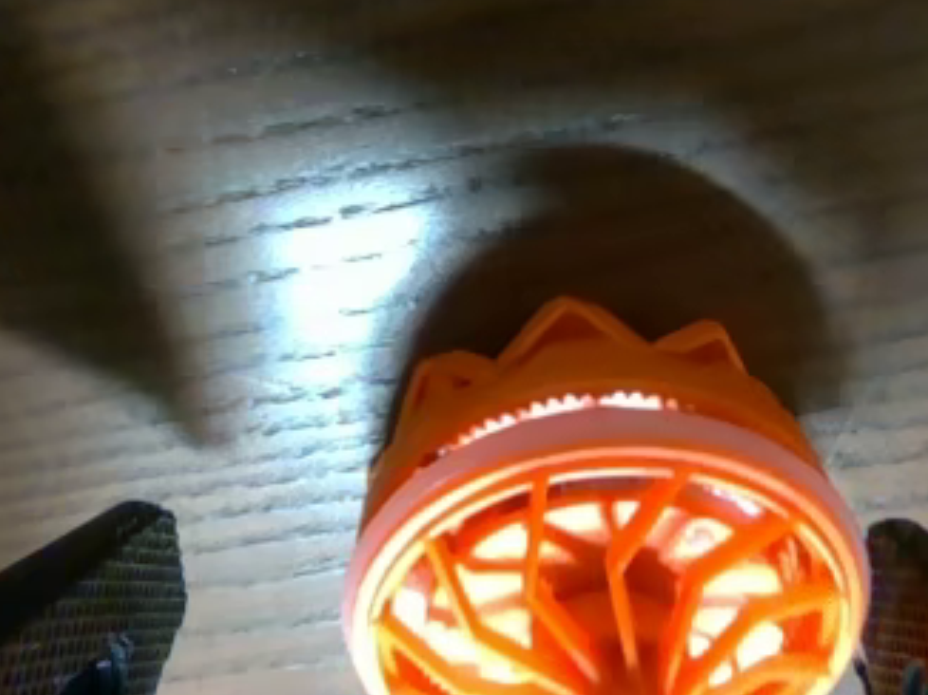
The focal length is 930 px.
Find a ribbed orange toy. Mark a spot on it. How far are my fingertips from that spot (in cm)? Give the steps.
Where the fingertips would meet: at (510, 586), depth ≈ 9.5 cm
Ribbed orange toy: at (607, 593), depth ≈ 8.8 cm
Forward = object depth − fingertip depth = 8.8 − 9.5 = -0.7 cm
Right of the fingertips ≈ 0.9 cm
Down from the fingertips ≈ -0.2 cm
Total distance = √(forward² + right² + down²) = √((-0.7)² + 0.9² + (-0.2)²) = 1.2 cm
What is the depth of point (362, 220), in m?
0.094
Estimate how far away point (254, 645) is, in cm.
12.4
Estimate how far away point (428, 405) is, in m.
0.093
